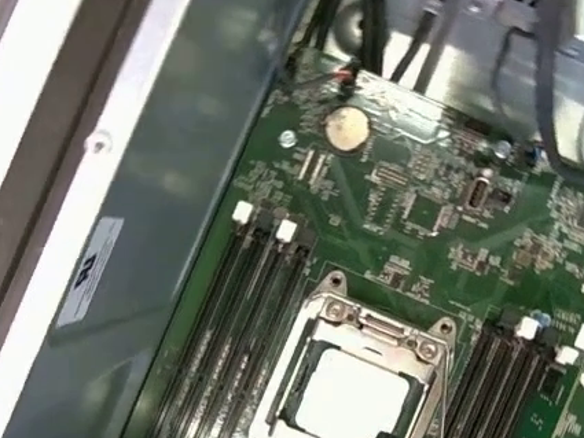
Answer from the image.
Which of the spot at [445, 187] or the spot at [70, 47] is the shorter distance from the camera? The spot at [70, 47]
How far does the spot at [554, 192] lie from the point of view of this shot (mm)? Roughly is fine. About 252 mm
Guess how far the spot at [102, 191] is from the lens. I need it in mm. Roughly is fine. About 106 mm
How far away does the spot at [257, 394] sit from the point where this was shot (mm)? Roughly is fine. About 250 mm
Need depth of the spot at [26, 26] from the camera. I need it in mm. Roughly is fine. About 281 mm
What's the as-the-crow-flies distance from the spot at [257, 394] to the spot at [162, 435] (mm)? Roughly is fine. About 48 mm
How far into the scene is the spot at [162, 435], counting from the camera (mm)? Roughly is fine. About 250 mm
